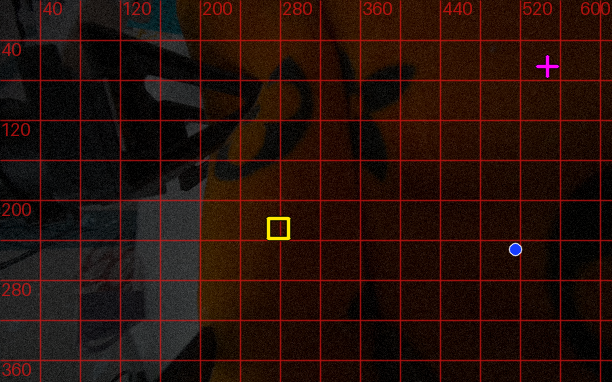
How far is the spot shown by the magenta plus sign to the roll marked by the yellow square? 9.1 centimetres.
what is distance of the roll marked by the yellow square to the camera 9.1 centimetres.
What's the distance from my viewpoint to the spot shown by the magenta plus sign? 7.2 centimetres.
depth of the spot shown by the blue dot 8.1 centimetres.
